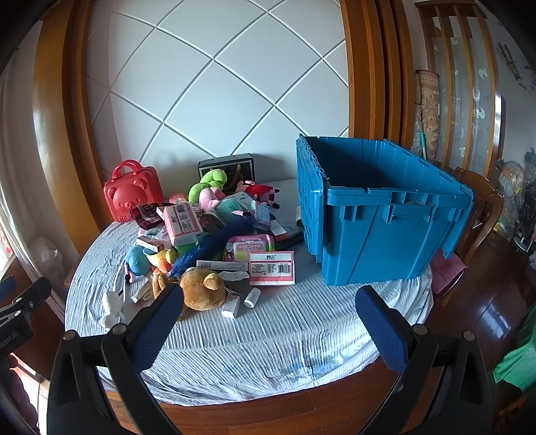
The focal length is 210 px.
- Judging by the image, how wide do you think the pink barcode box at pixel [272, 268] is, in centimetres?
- 11.5 centimetres
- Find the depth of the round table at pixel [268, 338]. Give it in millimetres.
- 409 millimetres
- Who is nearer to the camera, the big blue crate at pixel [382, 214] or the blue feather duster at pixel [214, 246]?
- the big blue crate
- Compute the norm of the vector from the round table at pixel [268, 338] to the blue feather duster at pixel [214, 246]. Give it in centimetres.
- 28.9 centimetres
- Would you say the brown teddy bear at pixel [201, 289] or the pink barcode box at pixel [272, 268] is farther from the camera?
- the pink barcode box
